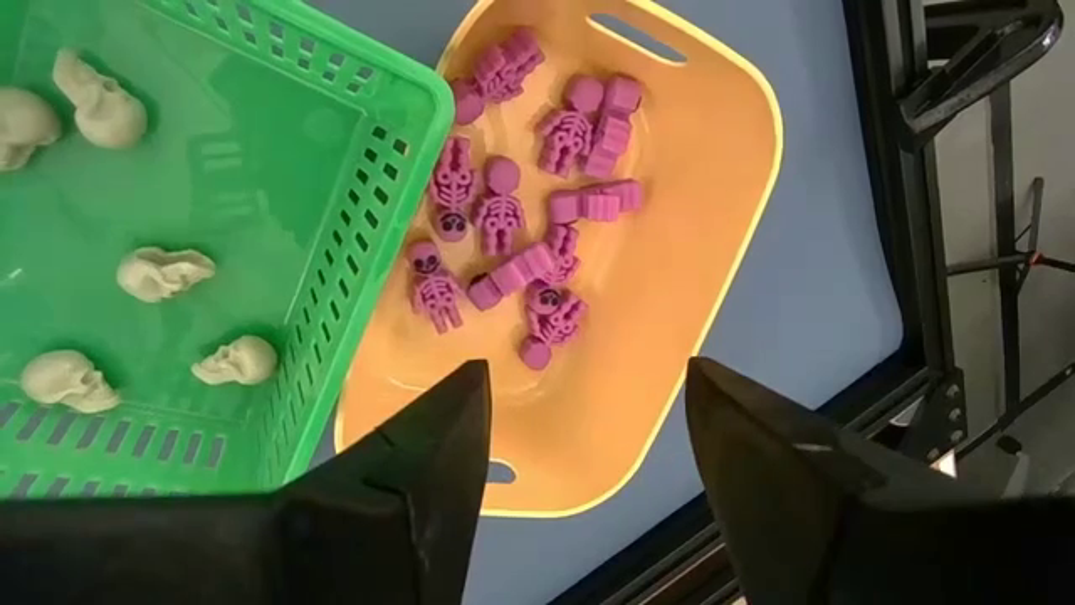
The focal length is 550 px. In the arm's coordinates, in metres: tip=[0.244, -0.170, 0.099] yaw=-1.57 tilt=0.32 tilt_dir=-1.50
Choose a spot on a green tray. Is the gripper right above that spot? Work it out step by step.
Green tray: pixel (274, 173)
Going straight down, the gripper lands at: (476, 264)
Offset right in the image: about -0.063 m
Offset up in the image: about 0.034 m
Image right, in the arm's axes = (cos(yaw), sin(yaw)) = (cos(-1.57), sin(-1.57)) = (0.001, -1.000)
Image up, in the arm's axes = (-sin(yaw), cos(yaw)) = (1.000, 0.001)
Move = offset right * image right + offset up * image up = -0.063 * (0.001, -1.000) + 0.034 * (1.000, 0.001) = (0.034, 0.063) m
New position = tip + move = (0.244, -0.170) + (0.034, 0.063) = (0.278, -0.107) m
Length of the move = sqrt(0.034^2 + 0.063^2) = 0.072 m
Lined up (within 0.02 m)? 0.072 >= 0.02, so no
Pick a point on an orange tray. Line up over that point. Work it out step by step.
Orange tray: pixel (580, 412)
Going straight down, the gripper lands at: (476, 264)
Offset right in the image: about 0.036 m
Offset up in the image: about -0.058 m
Image right, in the arm's axes = (cos(yaw), sin(yaw)) = (cos(-1.57), sin(-1.57)) = (0.001, -1.000)
Image up, in the arm's axes = (-sin(yaw), cos(yaw)) = (1.000, 0.001)
Move = offset right * image right + offset up * image up = 0.036 * (0.001, -1.000) + (-0.058) * (1.000, 0.001) = (-0.058, -0.036) m
New position = tip + move = (0.244, -0.170) + (-0.058, -0.036) = (0.186, -0.206) m
Length of the move = sqrt((-0.058)^2 + (-0.036)^2) = 0.068 m
Lined up to begin with (within 0.02 m)? 0.068 >= 0.02, so no
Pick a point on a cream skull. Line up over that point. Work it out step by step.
Cream skull: pixel (61, 377)
Going straight down, the gripper lands at: (476, 264)
Offset right in the image: about -0.127 m
Offset up in the image: about -0.020 m
Image right, in the arm's axes = (cos(yaw), sin(yaw)) = (cos(-1.57), sin(-1.57)) = (0.001, -1.000)
Image up, in the arm's axes = (-sin(yaw), cos(yaw)) = (1.000, 0.001)
Move = offset right * image right + offset up * image up = -0.127 * (0.001, -1.000) + (-0.020) * (1.000, 0.001) = (-0.020, 0.127) m
New position = tip + move = (0.244, -0.170) + (-0.020, 0.127) = (0.224, -0.043) m
Length of the move = sqrt((-0.020)^2 + 0.127^2) = 0.129 m
Lined up to begin with (within 0.02 m)? 0.129 >= 0.02, so no
